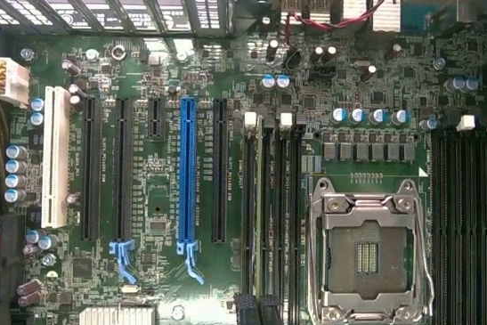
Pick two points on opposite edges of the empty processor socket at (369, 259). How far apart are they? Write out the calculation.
Actual size ≈ 8.5 cm
Endpoints: (369, 194), (370, 324)
Size in the image = √((370 − 369)² + (324 − 194)²) = 130 px
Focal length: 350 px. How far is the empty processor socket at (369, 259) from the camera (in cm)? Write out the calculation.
Distance from the camera = focal length × actual size / size in the image = 350 × 8.5 / 130 = 22.9 cm
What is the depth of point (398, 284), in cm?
22.8
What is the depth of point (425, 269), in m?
0.225
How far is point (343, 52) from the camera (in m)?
0.234
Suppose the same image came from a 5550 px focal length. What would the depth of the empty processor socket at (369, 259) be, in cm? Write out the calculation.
Distance from the camera = focal length × actual size / size in the image = 5550 × 8.5 / 130 = 362.9 cm
